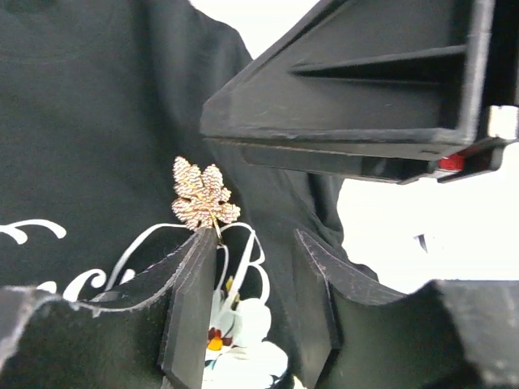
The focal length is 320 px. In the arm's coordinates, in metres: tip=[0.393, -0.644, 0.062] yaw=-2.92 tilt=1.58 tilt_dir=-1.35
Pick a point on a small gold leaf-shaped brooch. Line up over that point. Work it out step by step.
Small gold leaf-shaped brooch: at (200, 206)
Going straight down, the gripper lands at: (253, 235)
Error right in the picture ≈ -0.016 m
Error up in the picture ≈ 0.024 m
Picture right, in the arm's axes = (cos(yaw), sin(yaw)) = (cos(-2.92), sin(-2.92)) = (-0.976, -0.220)
Picture up, in the arm's axes = (-sin(yaw), cos(yaw)) = (0.220, -0.976)
Move = error right * picture right + error up * picture up = -0.016 * (-0.976, -0.220) + 0.024 * (0.220, -0.976) = (0.021, -0.020) m
New position = tip + move = (0.393, -0.644) + (0.021, -0.020) = (0.414, -0.664) m
Length of the move = sqrt(0.021^2 + (-0.020)^2) = 0.029 m
Lined up already (within 0.02 m)? 0.029 >= 0.02, so no
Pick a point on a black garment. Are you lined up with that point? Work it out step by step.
Black garment: at (107, 80)
Going straight down, the gripper lands at: (253, 235)
Error right in the picture ≈ -0.083 m
Error up in the picture ≈ 0.069 m
Picture right, in the arm's axes = (cos(yaw), sin(yaw)) = (cos(-2.92), sin(-2.92)) = (-0.976, -0.220)
Picture up, in the arm's axes = (-sin(yaw), cos(yaw)) = (0.220, -0.976)
Move = error right * picture right + error up * picture up = -0.083 * (-0.976, -0.220) + 0.069 * (0.220, -0.976) = (0.096, -0.049) m
New position = tip + move = (0.393, -0.644) + (0.096, -0.049) = (0.489, -0.693) m
Length of the move = sqrt(0.096^2 + (-0.049)^2) = 0.108 m
Lined up (within 0.02 m)? 0.108 >= 0.02, so no
